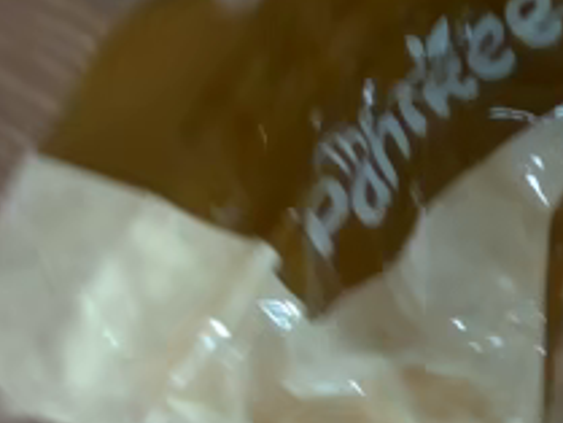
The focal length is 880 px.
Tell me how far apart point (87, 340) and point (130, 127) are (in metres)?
0.035

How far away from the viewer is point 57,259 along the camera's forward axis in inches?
5.20

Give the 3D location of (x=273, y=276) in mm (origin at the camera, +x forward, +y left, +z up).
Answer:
(139, 1, -10)

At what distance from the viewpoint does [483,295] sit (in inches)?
4.90

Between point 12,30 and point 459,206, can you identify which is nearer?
point 459,206

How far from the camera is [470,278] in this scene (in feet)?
0.409

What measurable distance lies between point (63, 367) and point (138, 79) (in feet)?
0.155

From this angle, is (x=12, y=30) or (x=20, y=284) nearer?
(x=20, y=284)

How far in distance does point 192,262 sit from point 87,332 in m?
0.019

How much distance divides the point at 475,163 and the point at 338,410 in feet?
0.140

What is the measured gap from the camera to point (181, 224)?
0.445ft

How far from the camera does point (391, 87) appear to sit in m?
0.129

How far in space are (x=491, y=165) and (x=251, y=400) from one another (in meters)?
0.053

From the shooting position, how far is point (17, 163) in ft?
0.616

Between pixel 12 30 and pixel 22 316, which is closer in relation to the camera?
pixel 22 316

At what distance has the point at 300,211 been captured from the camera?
13.6 centimetres

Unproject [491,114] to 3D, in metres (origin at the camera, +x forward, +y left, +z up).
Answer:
(0.123, -0.030, 0.014)

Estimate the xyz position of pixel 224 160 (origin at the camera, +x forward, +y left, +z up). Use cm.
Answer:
(13.4, 0.8, 0.7)

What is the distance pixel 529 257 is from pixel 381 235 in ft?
0.072

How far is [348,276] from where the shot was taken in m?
0.131

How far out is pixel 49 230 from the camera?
5.11 inches
